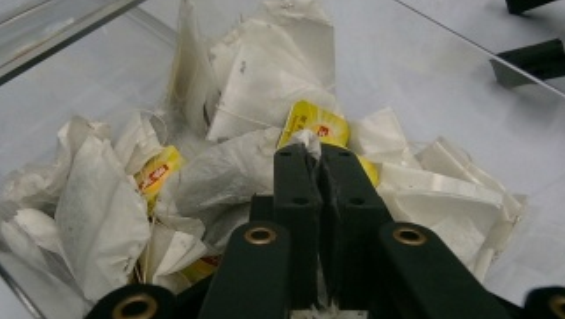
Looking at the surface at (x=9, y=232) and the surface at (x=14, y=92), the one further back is the surface at (x=14, y=92).
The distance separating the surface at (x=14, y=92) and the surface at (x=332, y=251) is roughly 23.1 cm.
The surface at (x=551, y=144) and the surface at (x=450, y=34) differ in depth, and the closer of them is the surface at (x=551, y=144).
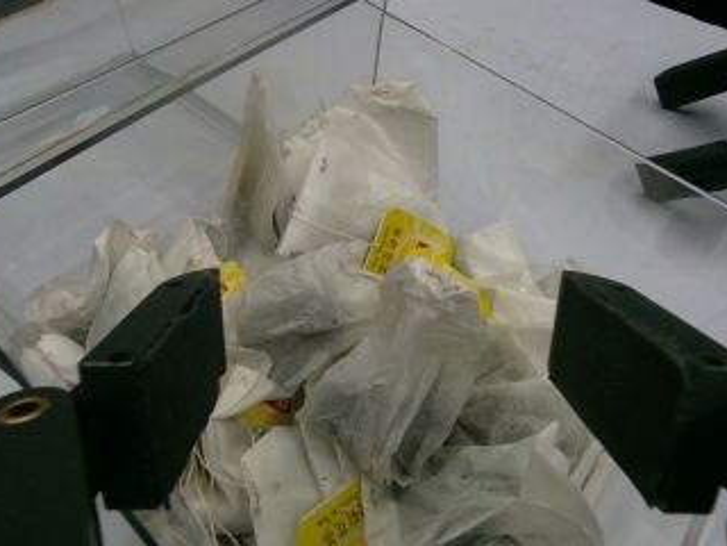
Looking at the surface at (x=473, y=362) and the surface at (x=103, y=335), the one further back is the surface at (x=103, y=335).
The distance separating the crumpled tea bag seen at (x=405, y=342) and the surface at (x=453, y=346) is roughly 1.1 cm.
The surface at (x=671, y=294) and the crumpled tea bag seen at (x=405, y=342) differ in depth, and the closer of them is the crumpled tea bag seen at (x=405, y=342).
